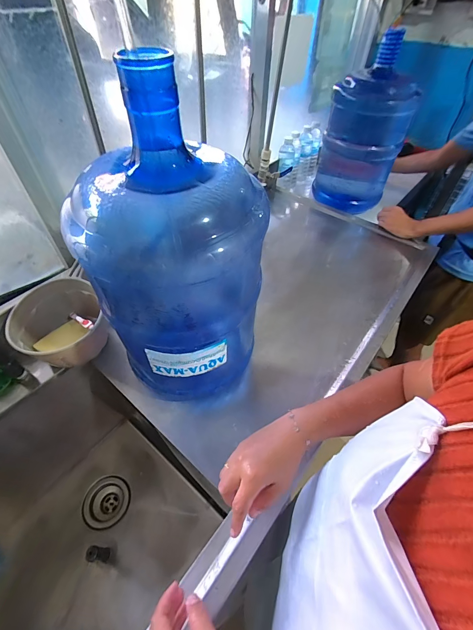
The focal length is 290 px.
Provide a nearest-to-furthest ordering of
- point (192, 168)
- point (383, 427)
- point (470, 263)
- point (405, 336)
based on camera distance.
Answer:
point (383, 427), point (192, 168), point (470, 263), point (405, 336)

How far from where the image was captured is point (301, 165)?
112.9 cm

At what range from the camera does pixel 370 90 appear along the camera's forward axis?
79.9cm

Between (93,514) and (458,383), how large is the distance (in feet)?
2.841

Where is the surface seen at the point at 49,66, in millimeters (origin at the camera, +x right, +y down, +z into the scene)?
(-329, -438, 511)

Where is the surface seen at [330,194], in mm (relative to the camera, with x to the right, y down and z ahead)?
(336, -430, 1037)

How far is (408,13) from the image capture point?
1.166 metres

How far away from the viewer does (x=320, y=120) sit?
114.5cm

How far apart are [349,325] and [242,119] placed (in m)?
0.701

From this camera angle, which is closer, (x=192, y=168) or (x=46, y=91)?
(x=192, y=168)

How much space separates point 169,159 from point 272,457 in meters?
0.363

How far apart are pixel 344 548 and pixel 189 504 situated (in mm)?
622

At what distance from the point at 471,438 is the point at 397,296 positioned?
600 mm

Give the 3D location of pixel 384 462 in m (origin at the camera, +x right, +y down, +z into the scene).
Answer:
(0.128, 0.128, 0.252)

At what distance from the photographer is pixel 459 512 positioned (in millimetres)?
187

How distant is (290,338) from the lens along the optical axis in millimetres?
675

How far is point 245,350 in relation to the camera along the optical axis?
22.00 inches

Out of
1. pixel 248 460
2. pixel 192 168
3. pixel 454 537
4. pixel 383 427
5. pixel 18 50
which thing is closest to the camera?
pixel 454 537

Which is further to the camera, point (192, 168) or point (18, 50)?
point (18, 50)

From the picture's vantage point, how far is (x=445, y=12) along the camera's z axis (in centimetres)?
112.7

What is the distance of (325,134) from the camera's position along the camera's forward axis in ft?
3.136

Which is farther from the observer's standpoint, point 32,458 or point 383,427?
point 32,458

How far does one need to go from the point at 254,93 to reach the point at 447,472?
1036 millimetres
